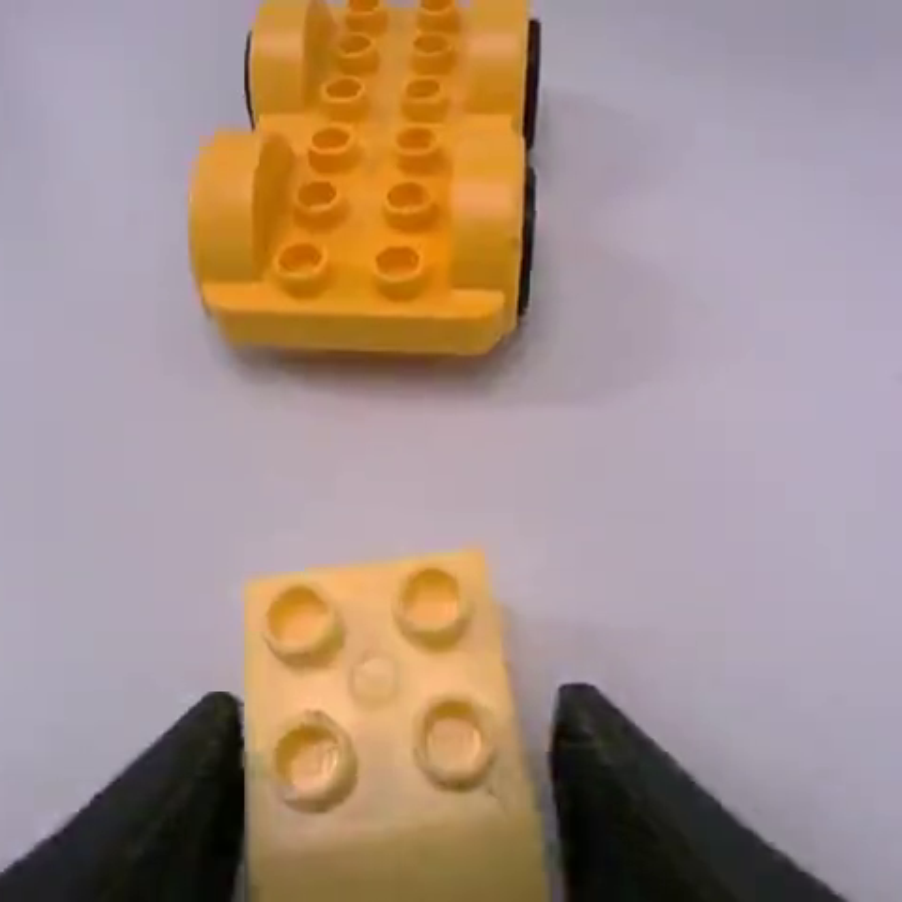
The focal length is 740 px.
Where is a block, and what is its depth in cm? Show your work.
Pixel: (391, 827)
Opposite edges: (245, 731), (517, 726)
Span in pixels = sqrt((517 - 245)^2 + (731 - 726)^2) = 272 px
True span: about 3.1 cm
Depth = focal length * true span / span in pixels = 740 * 3.1 / 272 = 8.4 cm
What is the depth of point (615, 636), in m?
0.11
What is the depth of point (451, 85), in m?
0.15
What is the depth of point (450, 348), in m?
0.13
